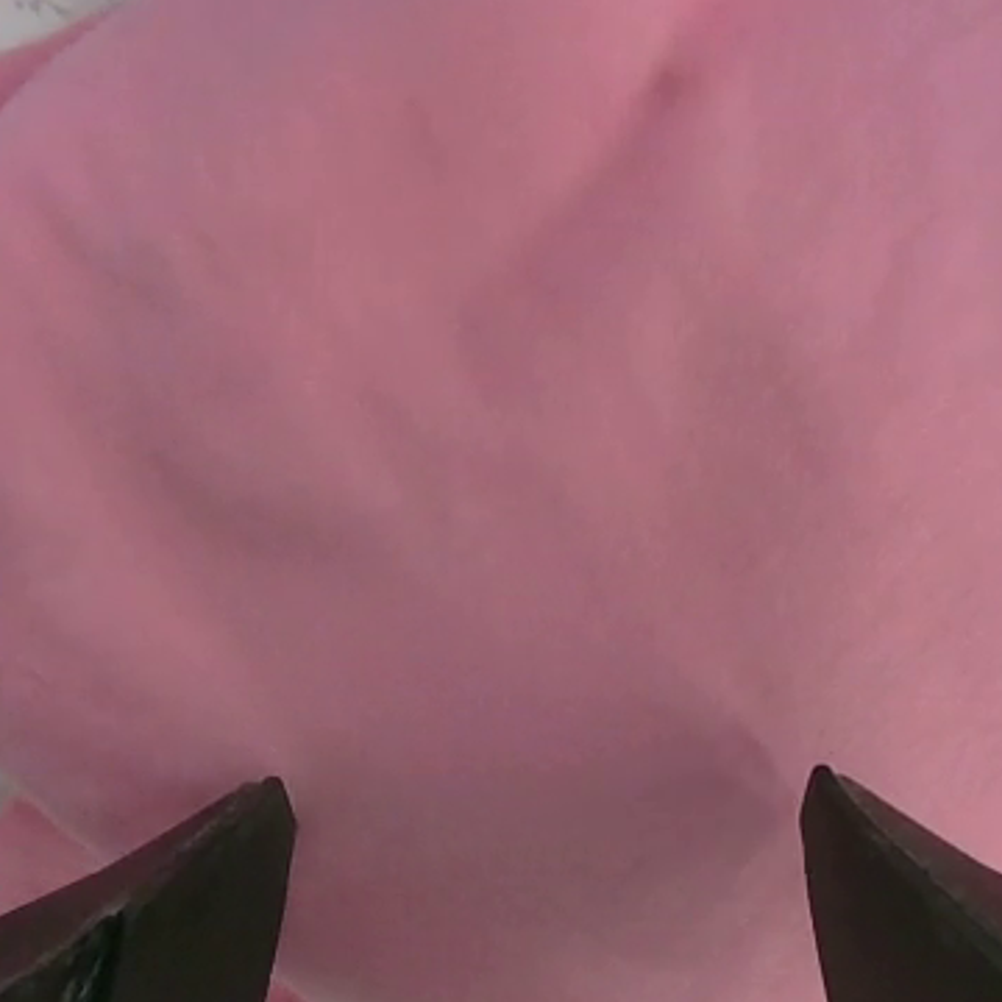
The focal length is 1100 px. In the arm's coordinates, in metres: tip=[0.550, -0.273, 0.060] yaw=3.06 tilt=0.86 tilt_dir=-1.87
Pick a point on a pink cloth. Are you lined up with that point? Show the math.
Pink cloth: at (527, 424)
Where the gripper would land if lowered straight down: (534, 797)
Error right in the image: about 0.000 m
Error up in the image: about 0.052 m
Image right, in the arm's axes = (cos(yaw), sin(yaw)) = (cos(3.06), sin(3.06)) = (-0.997, 0.082)
Image up, in the arm's axes = (-sin(yaw), cos(yaw)) = (-0.082, -0.997)
Move = error right * image right + error up * image up = 0.000 * (-0.997, 0.082) + 0.052 * (-0.082, -0.997) = (-0.004, -0.052) m
Goal = tip + move = (0.550, -0.273) + (-0.004, -0.052) = (0.546, -0.325) m
Distance to move = sqrt((-0.004)^2 + (-0.052)^2) = 0.052 m
Lined up (within 0.02 m)? 0.052 >= 0.02, so no
